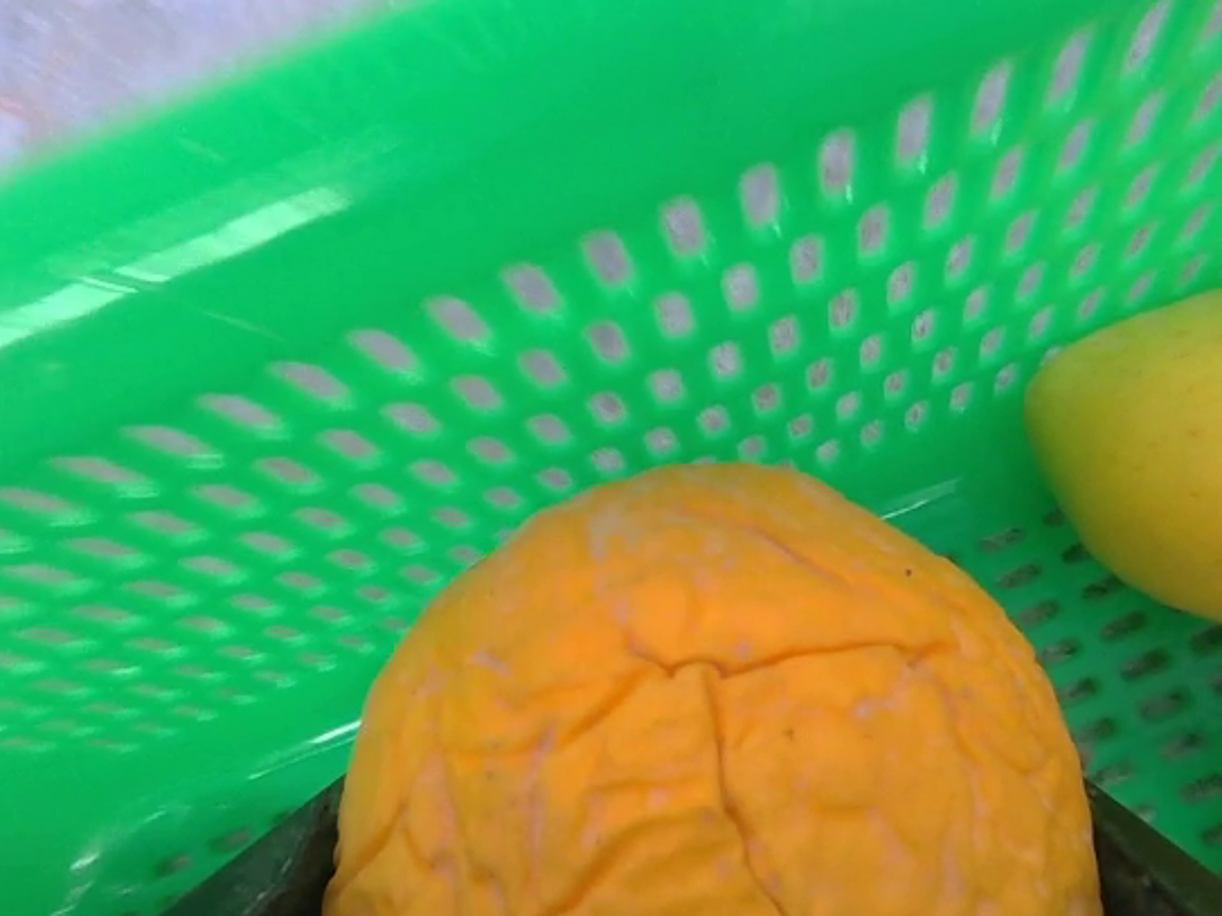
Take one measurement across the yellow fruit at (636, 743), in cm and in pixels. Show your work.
Actual size ≈ 6.2 cm
Edge pixels: (358, 743), (1070, 743)
Size in the image = 1070 - 358 = 712 px
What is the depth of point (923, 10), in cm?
6.8
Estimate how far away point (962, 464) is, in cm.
14.0
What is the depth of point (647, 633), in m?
0.071
